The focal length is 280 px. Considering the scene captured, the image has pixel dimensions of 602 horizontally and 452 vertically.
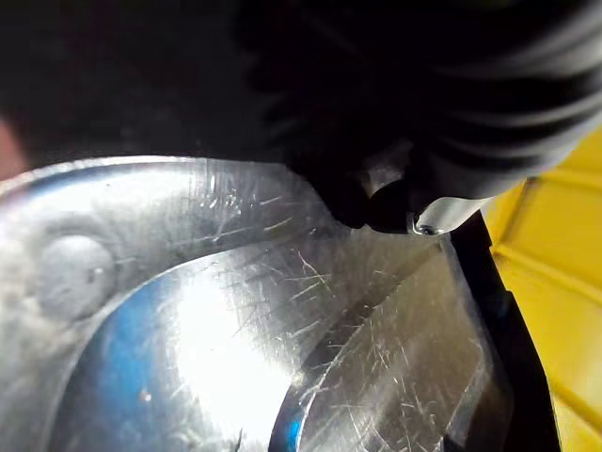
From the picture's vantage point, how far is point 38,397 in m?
0.062

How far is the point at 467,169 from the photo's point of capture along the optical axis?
0.208ft

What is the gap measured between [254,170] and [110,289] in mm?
50

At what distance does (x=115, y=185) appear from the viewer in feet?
0.233

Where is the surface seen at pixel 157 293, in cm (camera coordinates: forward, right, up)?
(7.8, -4.1, -1.6)

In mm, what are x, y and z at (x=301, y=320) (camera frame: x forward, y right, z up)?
(98, -2, -29)

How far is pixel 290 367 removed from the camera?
93 millimetres

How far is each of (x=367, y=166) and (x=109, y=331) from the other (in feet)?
0.291

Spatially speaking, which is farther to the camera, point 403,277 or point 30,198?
point 403,277

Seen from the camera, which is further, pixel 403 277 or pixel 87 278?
pixel 403 277

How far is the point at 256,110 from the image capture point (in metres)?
0.076

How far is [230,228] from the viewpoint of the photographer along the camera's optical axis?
8.6 cm

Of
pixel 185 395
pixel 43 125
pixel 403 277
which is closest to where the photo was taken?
pixel 43 125

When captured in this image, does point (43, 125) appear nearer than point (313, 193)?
Yes

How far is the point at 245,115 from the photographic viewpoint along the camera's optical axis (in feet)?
0.250

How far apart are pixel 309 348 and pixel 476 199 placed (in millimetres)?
69

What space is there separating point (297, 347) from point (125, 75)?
0.288 feet

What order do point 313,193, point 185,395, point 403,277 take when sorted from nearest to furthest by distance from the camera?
1. point 185,395
2. point 313,193
3. point 403,277

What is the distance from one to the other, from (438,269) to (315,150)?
0.101 metres

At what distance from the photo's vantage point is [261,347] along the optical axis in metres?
0.089

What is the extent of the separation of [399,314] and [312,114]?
0.098 m

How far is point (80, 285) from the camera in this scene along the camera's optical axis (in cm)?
6.9

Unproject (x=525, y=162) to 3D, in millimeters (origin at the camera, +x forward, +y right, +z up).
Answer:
(56, 43, 14)
